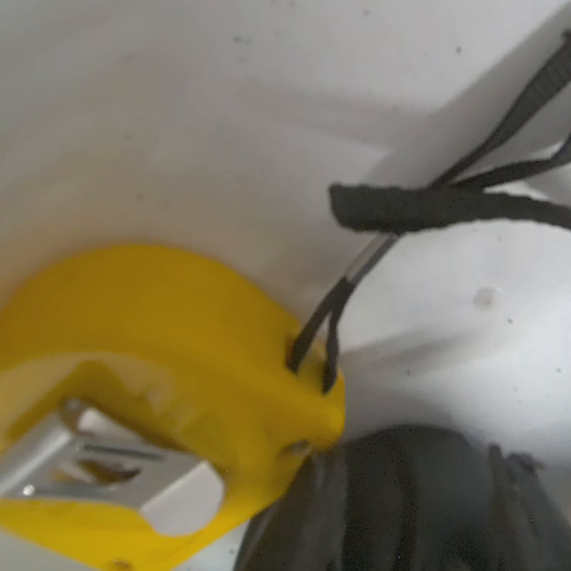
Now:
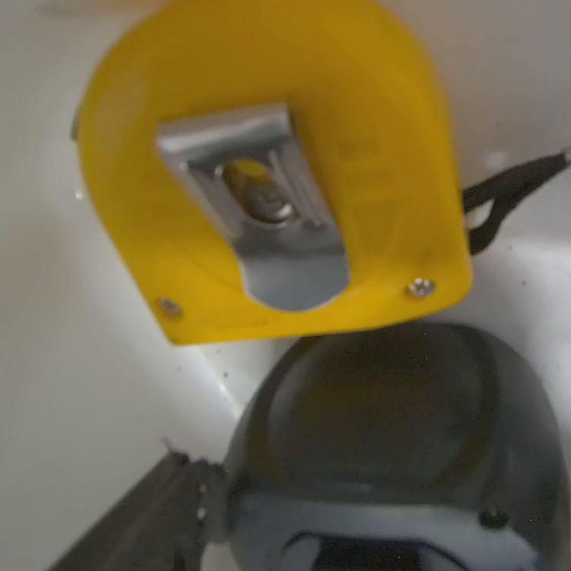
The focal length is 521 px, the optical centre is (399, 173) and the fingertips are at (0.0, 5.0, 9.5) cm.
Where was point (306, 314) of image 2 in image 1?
[215, 520]
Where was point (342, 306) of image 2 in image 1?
[237, 498]
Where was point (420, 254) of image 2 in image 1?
[265, 432]
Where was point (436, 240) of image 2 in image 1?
[268, 416]
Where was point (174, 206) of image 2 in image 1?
[52, 505]
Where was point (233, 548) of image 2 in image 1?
out of view
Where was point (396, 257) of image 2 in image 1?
[249, 444]
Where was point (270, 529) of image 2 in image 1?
out of view
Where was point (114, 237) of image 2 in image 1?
[42, 542]
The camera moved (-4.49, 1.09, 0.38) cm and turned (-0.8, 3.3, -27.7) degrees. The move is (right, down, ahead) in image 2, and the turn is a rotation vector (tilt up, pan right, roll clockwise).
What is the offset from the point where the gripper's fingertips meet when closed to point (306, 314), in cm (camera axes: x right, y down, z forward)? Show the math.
Same point in image 1: (215, 520)
Lens distortion: small
Without the rotation = (215, 520) rotated by (0.8, -3.3, 27.7) degrees = (40, 386)
Shift in x = 40 - 306 = -266 px
Pixels from centre = 40 - 399 = -359 px
Depth = (focal length × move right - pixels from centre × move ahead) / shift = (521 × (-4.49) - (-359) × 0.38) / (-266) = (-2339.29 - (-136.42)) / (-266) = -2202.87 / (-266) = 8.3 cm
Right of the camera = (x - centre x) × depth / focal length = (306 - 399) × 8.3 / 521 = -1.5 cm
Down from the camera = (y - centre y) × depth / focal length = (314 - 173) × 8.3 / 521 = 2.2 cm
Offset = (right, down, depth) - fingertips = (-1.5, 2.2, 8.3) - (0.0, 5.0, 9.5) = (-1.5, -2.8, -1.2) cm
Between the fingers? no
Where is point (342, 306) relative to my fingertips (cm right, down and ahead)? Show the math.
Same point in image 1: (237, 498)
Lens distortion: small
Without the rotation = (237, 498) rotated by (0.8, -3.3, 27.7) degrees = (71, 376)
Shift in x = 71 - 342 = -271 px
Pixels from centre = 71 - 399 = -328 px
Depth = (focal length × move right - pixels from centre × move ahead) / shift = (521 × (-4.49) - (-328) × 0.38) / (-271) = (-2339.29 - (-124.64)) / (-271) = -2214.65 / (-271) = 8.2 cm
Right of the camera ≈ -0.9 cm
Down from the camera ≈ 1.9 cm
Offset = (right, down, depth) - fingertips = (-0.9, 1.9, 8.2) - (0.0, 5.0, 9.5) = (-0.9, -3.1, -1.3) cm
Between the fingers? no
